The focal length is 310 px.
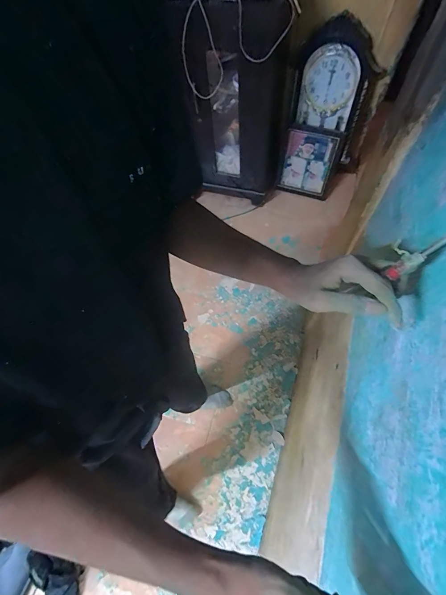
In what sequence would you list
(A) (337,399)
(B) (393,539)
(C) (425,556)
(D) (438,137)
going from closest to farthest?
(C) (425,556), (B) (393,539), (D) (438,137), (A) (337,399)

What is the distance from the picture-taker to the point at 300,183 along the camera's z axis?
5.574 feet

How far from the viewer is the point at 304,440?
76.5cm

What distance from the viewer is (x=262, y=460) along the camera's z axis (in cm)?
125.5

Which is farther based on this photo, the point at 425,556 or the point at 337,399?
the point at 337,399

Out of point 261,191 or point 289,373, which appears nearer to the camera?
point 289,373

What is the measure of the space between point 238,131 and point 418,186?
3.778ft

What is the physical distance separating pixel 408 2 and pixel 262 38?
0.506 metres

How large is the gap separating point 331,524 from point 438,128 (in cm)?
58.8

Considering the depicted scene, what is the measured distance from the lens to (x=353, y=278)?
0.331 m

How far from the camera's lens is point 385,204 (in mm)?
579

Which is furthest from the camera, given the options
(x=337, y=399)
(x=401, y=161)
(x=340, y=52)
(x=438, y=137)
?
(x=340, y=52)

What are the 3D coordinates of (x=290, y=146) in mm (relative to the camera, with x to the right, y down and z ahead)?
(350, -785, 1604)

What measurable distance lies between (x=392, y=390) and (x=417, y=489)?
0.389 feet

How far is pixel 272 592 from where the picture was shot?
0.814 feet

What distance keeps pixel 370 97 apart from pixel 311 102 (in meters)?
0.252

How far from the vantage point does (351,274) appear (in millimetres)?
332

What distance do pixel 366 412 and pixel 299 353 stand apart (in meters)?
1.008

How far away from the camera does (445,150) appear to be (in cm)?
38.9

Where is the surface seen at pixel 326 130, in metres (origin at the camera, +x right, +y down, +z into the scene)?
(0.501, -0.805, 1.496)

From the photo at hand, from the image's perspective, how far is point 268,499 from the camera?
1.192 m

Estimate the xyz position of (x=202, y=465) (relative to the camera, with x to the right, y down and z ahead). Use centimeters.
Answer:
(-8.6, 69.5, 128.1)

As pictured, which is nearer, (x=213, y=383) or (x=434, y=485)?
(x=434, y=485)
